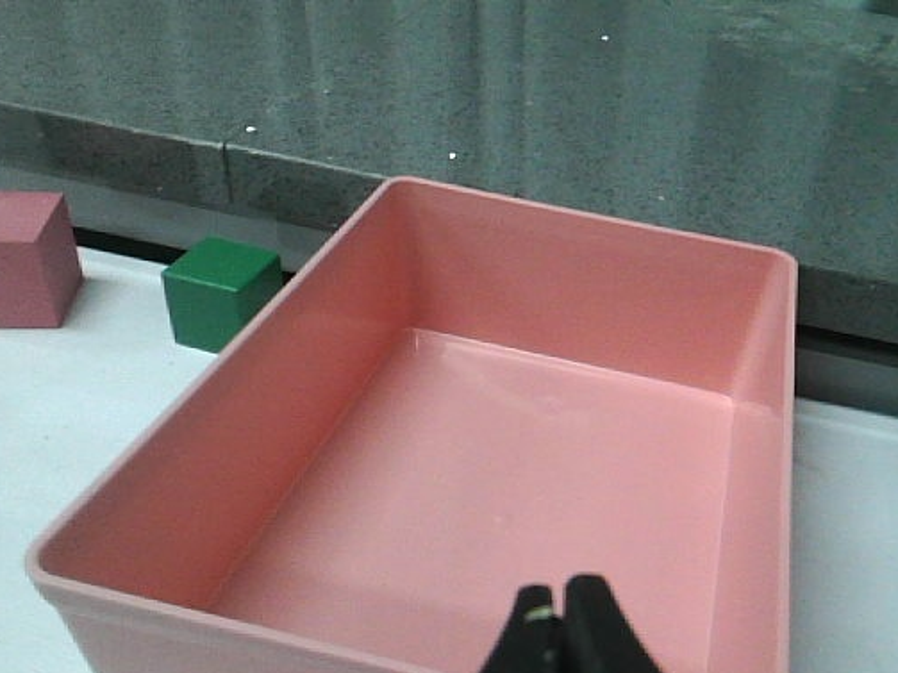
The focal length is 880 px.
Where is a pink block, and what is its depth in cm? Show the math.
Pixel: (36, 275)
Edges: (36, 193), (36, 327)
Size in the image = 327 - 193 = 134 px
True size ≈ 8.0 cm
Distance = focal length × true size / size in the image = 880 × 8.0 / 134 = 52.5 cm
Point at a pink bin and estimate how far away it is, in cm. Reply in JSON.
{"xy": [500, 393], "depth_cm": 52.6}
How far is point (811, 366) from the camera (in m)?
0.554
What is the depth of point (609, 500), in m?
0.466
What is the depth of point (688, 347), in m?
0.538
